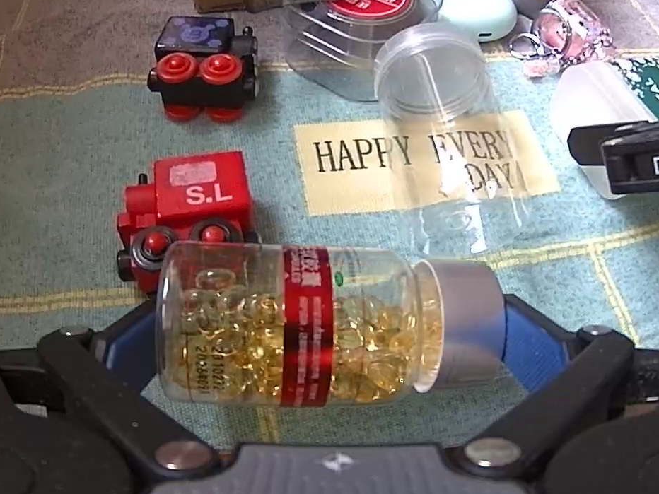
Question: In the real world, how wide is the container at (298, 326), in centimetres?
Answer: about 4 cm

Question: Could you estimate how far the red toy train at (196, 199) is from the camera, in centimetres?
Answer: about 19 cm

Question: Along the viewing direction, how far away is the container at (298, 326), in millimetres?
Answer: about 120 mm

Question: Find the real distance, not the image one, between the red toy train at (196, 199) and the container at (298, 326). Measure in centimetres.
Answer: about 9 cm

